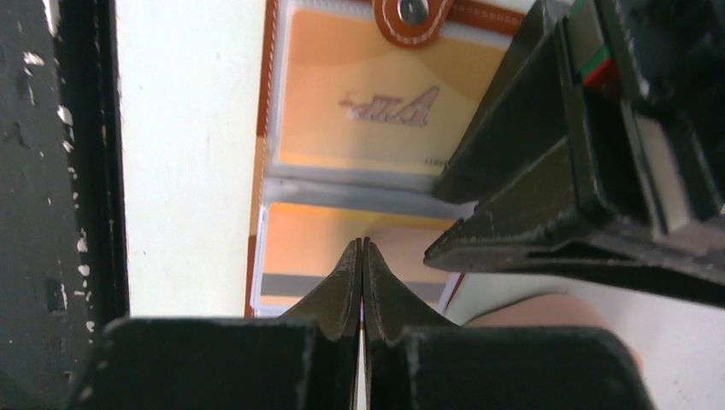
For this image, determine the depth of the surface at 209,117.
Seen from the camera, the surface at 209,117 lies at a depth of 5.1in.
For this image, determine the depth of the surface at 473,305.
Seen from the camera, the surface at 473,305 lies at a depth of 8.1in.
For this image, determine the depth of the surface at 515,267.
Seen from the camera, the surface at 515,267 lies at a depth of 4.7in.
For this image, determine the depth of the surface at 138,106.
Seen from the camera, the surface at 138,106 lies at a depth of 4.9in.
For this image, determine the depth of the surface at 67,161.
Seen from the camera, the surface at 67,161 lies at a depth of 5.0in.
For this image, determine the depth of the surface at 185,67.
Seen from the camera, the surface at 185,67 lies at a depth of 4.7in.
